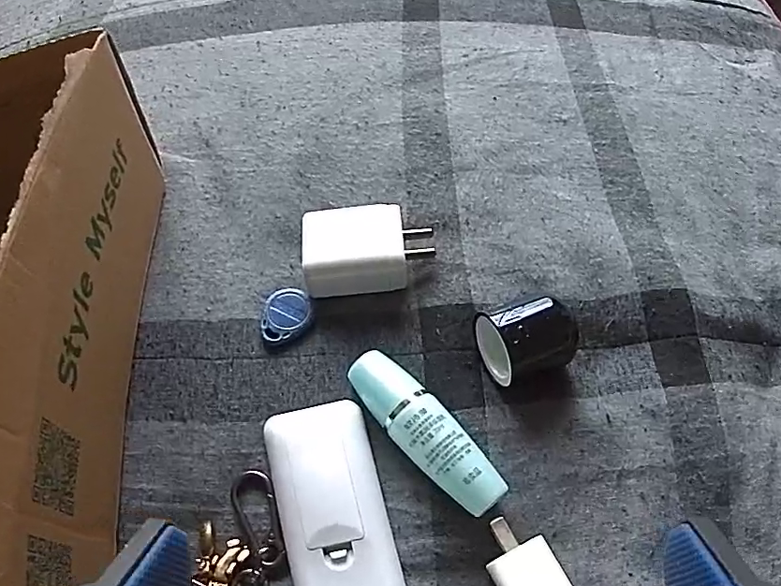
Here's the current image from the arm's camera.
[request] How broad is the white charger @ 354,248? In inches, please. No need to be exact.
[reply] 2 inches.
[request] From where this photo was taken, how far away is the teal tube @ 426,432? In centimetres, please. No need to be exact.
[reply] 24 centimetres.
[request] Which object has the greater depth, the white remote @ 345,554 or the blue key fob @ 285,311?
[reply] The blue key fob.
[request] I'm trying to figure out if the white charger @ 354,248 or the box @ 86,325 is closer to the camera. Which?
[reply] The box.
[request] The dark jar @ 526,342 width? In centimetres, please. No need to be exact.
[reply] 3 centimetres.
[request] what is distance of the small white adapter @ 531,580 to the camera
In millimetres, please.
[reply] 217 millimetres.
